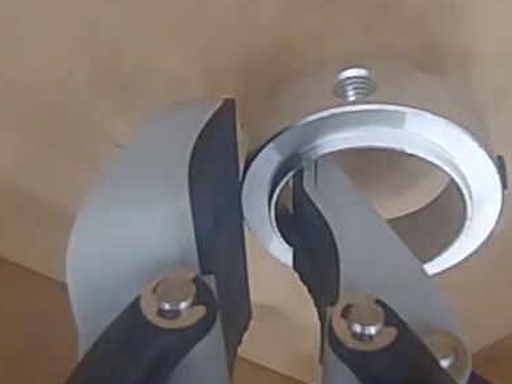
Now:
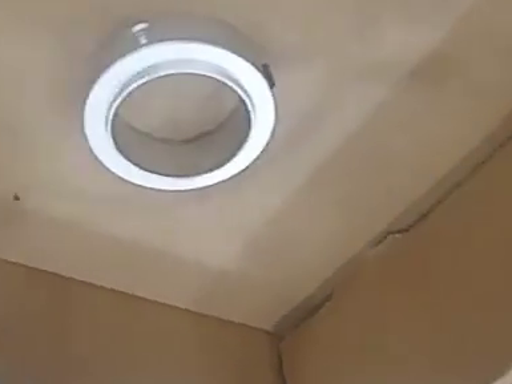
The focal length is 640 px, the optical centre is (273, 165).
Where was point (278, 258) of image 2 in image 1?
hidden
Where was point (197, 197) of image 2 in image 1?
hidden
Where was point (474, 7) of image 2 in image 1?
out of view
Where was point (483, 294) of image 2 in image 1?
out of view
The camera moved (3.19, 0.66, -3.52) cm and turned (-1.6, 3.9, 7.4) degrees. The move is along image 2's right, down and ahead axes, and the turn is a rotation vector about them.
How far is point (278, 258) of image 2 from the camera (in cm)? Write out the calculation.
Match in image 1: hidden, so can't triangulate
Depth by eye ≈ 22.9 cm
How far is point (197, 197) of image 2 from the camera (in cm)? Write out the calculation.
Match in image 1: hidden, so can't triangulate
Depth by eye ≈ 20.3 cm
